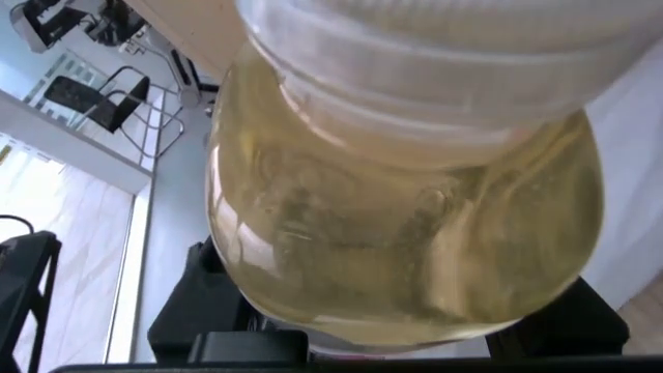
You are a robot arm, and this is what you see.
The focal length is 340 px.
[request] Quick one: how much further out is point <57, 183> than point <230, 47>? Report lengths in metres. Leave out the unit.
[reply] 2.56
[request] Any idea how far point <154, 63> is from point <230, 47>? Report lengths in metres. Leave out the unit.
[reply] 2.57
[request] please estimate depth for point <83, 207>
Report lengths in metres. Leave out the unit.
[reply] 2.78
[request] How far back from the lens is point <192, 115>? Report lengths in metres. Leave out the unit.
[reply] 2.63
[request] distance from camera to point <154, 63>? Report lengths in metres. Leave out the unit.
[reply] 2.69
